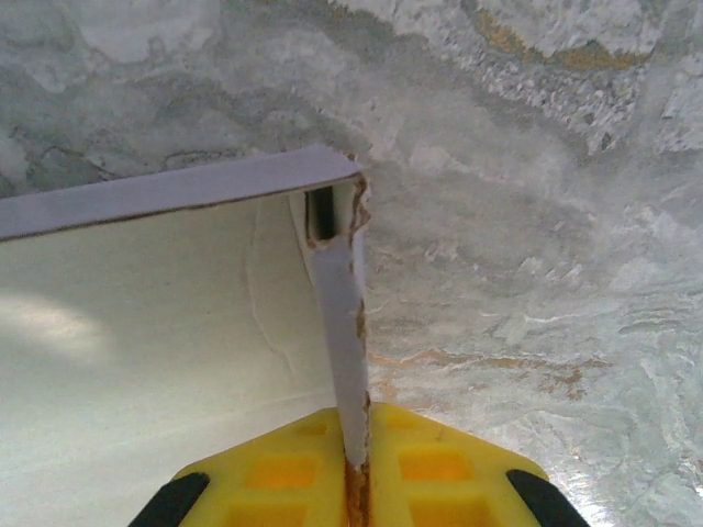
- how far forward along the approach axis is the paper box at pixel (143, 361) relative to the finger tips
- 1.2 cm
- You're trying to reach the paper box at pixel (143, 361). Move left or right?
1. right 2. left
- 2.
